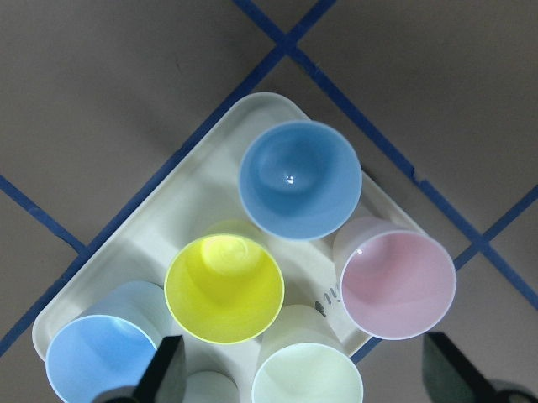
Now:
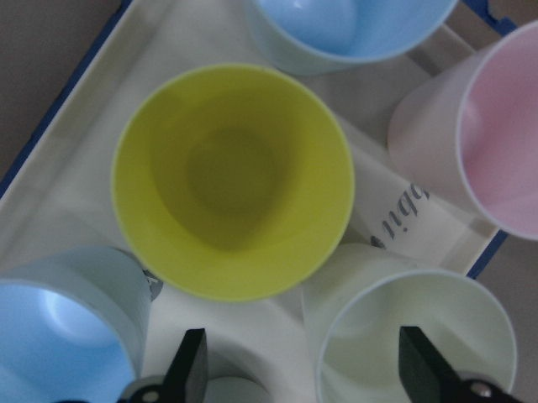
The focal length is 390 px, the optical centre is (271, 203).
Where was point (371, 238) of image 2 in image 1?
[316, 302]
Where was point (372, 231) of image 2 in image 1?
[317, 298]
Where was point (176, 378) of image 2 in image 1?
on the gripper
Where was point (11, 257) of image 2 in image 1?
[96, 279]
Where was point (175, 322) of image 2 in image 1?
[186, 333]
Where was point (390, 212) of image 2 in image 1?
[330, 288]
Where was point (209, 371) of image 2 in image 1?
[202, 366]
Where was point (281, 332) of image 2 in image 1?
[250, 350]
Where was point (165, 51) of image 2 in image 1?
[204, 174]
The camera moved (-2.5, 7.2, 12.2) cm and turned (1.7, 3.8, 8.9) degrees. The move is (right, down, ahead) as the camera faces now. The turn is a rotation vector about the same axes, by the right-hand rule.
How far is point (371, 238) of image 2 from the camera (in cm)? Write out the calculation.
Same point in image 1: (316, 302)
Lens distortion: small
Corrected for the turn = (316, 302) rotated by (-1.7, -3.8, -8.9) degrees = (306, 307)
Disparity in y = 307 − 238 = 69 px
Pixels from centre = 307 − 203 = 104 px
Depth = (focal length × move down − pixels from centre × move ahead) ÷ disparity = (390 × 7.2 − 104 × 12.2) ÷ 69 = (2808 − 1268.8) ÷ 69 = 1539.2 ÷ 69 = 22.3 cm
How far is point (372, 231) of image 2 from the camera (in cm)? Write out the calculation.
Same point in image 1: (317, 298)
Lens distortion: small
Corrected for the turn = (317, 298) rotated by (-1.7, -3.8, -8.9) degrees = (306, 303)
Disparity in y = 303 − 231 = 72 px
Pixels from centre = 303 − 203 = 100 px
Depth = (focal length × move down − pixels from centre × move ahead) ÷ disparity = (390 × 7.2 − 100 × 12.2) ÷ 72 = (2808 − 1220) ÷ 72 = 1588 ÷ 72 = 22.1 cm
